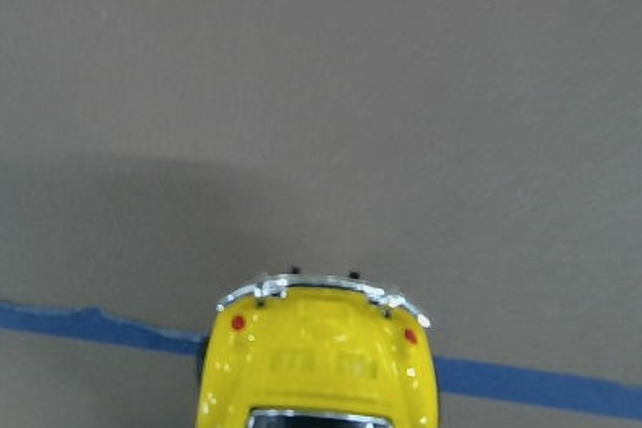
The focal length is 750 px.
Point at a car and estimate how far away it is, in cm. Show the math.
Position in the image: (318, 396)
Edge pixels: (198, 402), (438, 402)
Apparent size = 438 - 198 = 240 px
Physical size: about 4.8 cm
Depth = focal length * physical size / apparent size = 750 * 4.8 / 240 = 15.0 cm
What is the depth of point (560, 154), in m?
0.218
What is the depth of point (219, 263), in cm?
22.2
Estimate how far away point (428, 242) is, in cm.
21.8
